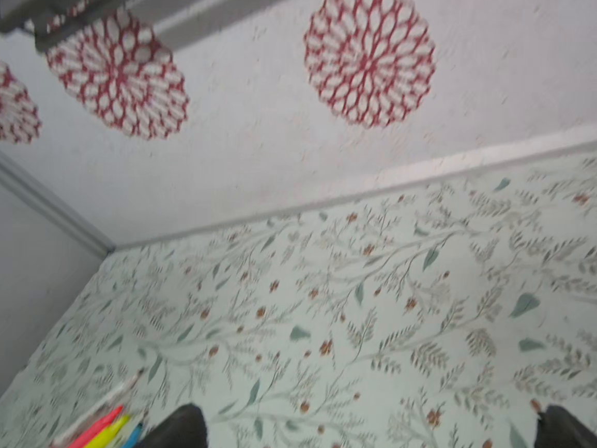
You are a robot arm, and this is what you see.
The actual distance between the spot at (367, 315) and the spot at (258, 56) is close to 34.9 cm.
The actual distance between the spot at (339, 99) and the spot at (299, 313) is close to 28.0 cm.
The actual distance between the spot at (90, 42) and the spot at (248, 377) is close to 48.1 cm.
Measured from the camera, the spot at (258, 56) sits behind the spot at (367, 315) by 9.6 cm.
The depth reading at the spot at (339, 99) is 49.1 cm.
